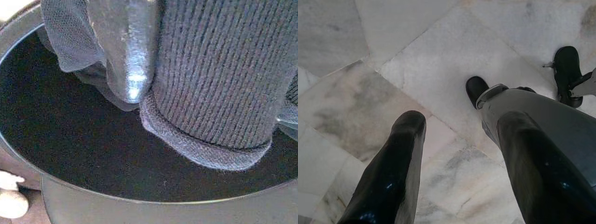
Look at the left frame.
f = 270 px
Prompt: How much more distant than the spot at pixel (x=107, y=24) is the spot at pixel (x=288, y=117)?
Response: 3.3 cm.

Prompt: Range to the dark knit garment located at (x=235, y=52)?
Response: 5.5 cm.

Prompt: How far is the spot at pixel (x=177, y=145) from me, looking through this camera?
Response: 6.7 cm.

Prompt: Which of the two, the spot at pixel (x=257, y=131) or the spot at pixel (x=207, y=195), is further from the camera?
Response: The spot at pixel (x=207, y=195).

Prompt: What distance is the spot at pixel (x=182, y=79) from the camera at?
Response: 6.1 cm.

